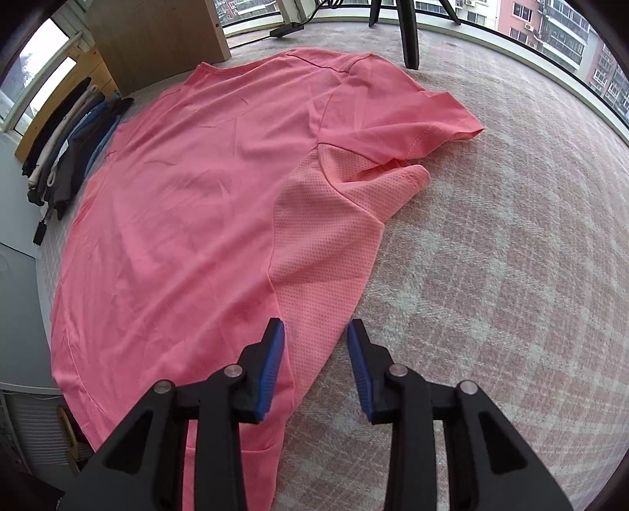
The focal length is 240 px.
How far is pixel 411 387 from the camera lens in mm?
66

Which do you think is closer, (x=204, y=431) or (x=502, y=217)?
(x=204, y=431)

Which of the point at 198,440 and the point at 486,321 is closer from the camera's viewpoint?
the point at 198,440

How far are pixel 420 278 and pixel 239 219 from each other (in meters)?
0.121

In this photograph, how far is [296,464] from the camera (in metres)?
0.107

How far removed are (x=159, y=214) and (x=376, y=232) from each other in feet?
0.607

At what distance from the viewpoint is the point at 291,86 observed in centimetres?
19.9

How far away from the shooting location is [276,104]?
0.194 meters

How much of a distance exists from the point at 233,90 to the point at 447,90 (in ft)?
0.753

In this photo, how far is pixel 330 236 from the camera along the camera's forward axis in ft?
0.420

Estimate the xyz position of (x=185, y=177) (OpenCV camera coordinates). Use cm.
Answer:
(-11.9, -7.6, 19.0)

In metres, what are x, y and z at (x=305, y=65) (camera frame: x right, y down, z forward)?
(-0.011, -0.219, 0.207)

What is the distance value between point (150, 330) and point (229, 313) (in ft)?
0.265

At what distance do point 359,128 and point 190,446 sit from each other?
0.826ft

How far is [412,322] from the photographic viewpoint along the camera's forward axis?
11.9 centimetres

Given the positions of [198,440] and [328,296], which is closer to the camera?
[198,440]

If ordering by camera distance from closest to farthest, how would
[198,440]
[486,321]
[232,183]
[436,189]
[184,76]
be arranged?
[198,440] < [486,321] < [436,189] < [232,183] < [184,76]

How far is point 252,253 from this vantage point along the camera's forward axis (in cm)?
14.8

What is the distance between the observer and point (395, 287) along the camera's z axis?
0.127m

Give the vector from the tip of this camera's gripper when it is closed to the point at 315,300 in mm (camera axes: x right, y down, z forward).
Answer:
(-1, -15, 1)

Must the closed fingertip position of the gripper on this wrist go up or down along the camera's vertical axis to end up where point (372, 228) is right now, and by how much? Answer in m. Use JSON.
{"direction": "up", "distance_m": 0.054}

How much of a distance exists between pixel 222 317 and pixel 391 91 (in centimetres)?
21.5

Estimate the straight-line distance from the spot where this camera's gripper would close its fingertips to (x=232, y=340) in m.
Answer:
0.052

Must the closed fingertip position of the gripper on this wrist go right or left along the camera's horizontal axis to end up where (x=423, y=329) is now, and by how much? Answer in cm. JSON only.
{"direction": "right", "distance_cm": 5.7}

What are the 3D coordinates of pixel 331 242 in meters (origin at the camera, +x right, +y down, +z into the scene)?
(0.009, -0.009, 0.128)

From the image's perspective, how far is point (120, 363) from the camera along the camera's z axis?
5.83 inches

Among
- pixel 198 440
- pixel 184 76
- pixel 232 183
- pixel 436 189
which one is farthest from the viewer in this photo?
pixel 184 76
